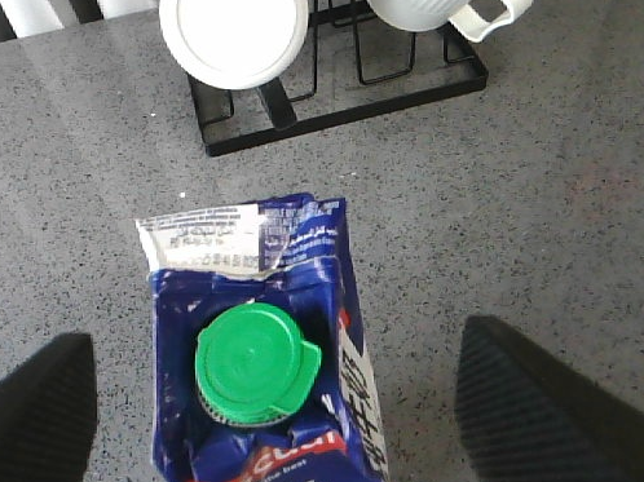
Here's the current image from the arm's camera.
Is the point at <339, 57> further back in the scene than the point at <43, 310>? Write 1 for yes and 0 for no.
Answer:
1
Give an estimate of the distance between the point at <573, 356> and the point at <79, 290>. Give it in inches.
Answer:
around 12.0 in
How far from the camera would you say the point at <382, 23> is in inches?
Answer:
around 21.1 in
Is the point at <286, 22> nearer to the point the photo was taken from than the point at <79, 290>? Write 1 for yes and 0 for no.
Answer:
1
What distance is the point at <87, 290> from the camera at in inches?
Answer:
around 16.3 in
